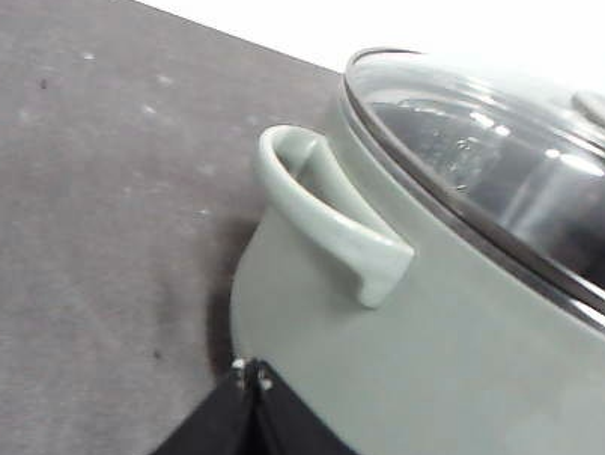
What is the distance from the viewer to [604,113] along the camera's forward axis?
0.871 feet

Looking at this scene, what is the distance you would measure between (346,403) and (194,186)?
241 millimetres

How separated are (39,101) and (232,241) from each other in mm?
167

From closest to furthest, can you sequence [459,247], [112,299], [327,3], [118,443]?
[459,247] → [118,443] → [112,299] → [327,3]

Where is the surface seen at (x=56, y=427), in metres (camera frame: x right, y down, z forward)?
(-0.091, 0.074, 0.247)

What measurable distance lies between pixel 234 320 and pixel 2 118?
8.58 inches

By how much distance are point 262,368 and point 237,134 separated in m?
0.421

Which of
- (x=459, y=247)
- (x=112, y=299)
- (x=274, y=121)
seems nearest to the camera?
(x=459, y=247)

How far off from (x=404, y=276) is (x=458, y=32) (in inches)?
26.59

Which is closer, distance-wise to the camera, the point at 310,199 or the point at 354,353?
the point at 310,199

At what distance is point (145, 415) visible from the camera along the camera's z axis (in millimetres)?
269

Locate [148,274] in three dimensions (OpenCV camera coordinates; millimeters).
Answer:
(-79, 24, 343)

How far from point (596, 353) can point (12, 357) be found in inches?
8.17

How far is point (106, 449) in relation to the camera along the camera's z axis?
248mm

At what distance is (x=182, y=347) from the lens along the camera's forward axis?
0.310 meters

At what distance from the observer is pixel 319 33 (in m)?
0.791

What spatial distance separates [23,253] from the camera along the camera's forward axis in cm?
31.5

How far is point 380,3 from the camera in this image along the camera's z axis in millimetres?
784

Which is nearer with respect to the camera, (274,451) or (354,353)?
(274,451)

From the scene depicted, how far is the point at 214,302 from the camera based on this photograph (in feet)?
1.144

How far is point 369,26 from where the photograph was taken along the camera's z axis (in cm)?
79.8

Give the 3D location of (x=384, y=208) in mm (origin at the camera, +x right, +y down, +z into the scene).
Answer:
(26, -6, 220)

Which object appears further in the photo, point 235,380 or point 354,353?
point 354,353
